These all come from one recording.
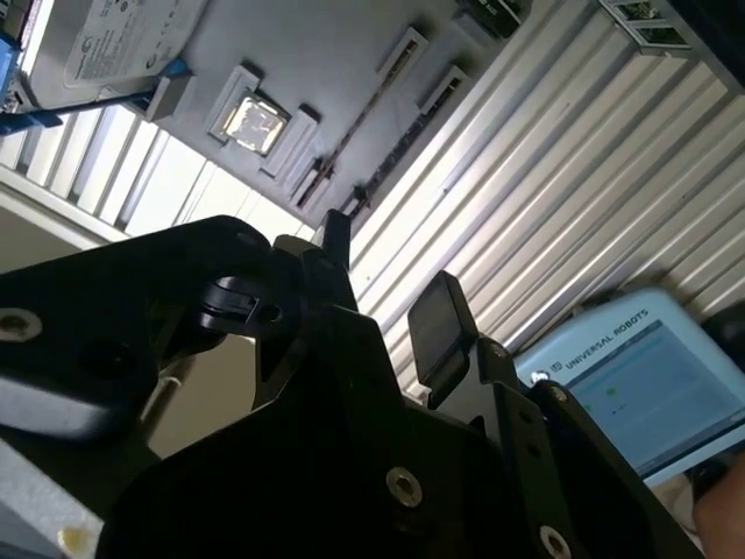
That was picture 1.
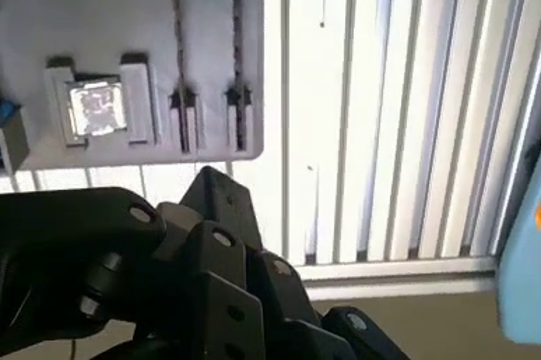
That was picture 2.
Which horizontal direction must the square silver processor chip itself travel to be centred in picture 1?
right
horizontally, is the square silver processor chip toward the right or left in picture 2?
left
